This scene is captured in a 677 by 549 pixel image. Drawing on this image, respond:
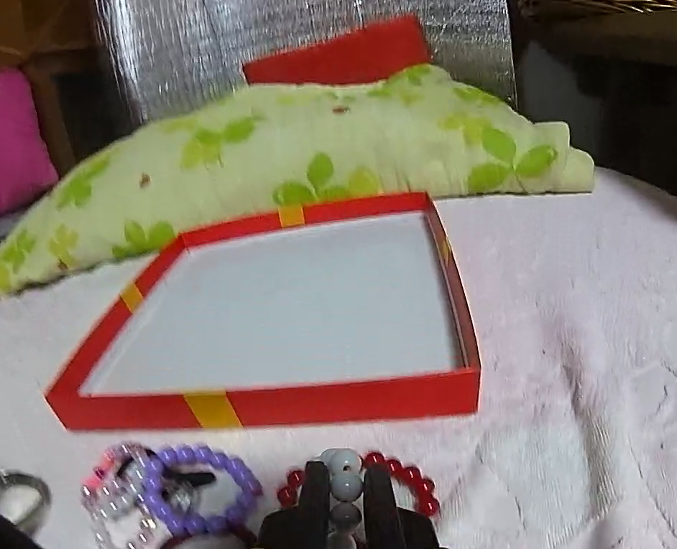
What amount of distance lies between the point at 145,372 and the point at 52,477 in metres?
0.10

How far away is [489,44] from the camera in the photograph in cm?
87.3

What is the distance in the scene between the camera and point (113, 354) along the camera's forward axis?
31.1 centimetres

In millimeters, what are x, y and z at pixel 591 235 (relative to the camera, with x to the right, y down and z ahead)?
(238, -47, 371)

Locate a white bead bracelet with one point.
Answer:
[346, 479]

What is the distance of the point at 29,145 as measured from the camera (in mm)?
752

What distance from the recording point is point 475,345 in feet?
0.70

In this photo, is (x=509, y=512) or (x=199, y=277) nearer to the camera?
(x=509, y=512)

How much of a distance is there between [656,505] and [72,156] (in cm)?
120.9

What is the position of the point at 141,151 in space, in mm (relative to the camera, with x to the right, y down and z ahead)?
(-269, -181, 557)

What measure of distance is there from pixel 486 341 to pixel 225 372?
0.542ft

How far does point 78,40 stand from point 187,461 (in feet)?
3.98

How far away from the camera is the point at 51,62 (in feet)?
2.75

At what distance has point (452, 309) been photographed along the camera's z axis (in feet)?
0.94

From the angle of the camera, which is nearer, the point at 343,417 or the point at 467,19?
the point at 343,417

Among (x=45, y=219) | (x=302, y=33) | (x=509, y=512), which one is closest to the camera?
(x=509, y=512)

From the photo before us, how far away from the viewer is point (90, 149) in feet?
3.29

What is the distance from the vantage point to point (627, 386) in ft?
0.66
